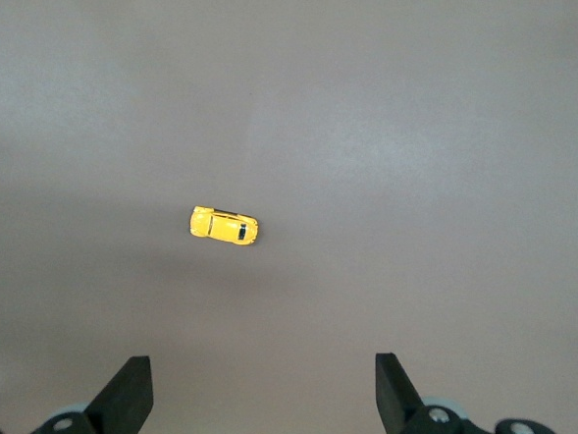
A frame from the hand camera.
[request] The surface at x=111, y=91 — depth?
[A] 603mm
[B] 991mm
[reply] [A] 603mm
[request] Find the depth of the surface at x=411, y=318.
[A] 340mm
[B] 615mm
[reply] [B] 615mm
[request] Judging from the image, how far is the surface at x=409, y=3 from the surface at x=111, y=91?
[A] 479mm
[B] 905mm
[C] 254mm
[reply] [A] 479mm
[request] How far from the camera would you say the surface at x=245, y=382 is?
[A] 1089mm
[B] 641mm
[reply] [B] 641mm
